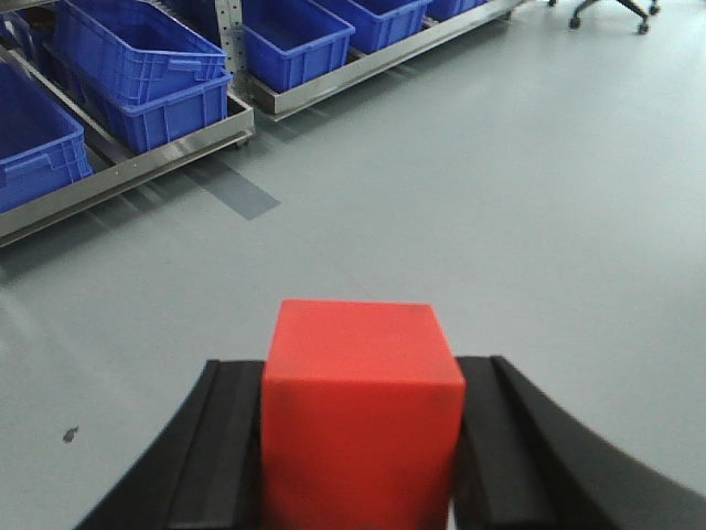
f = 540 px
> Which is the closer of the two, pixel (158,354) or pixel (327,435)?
Pixel (327,435)
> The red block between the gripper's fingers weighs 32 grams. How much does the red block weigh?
32 grams
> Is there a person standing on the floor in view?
No, nobody is visible.
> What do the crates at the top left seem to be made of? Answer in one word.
Plastic
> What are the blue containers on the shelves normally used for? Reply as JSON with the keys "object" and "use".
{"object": "blue containers", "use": "storing and carrying items"}
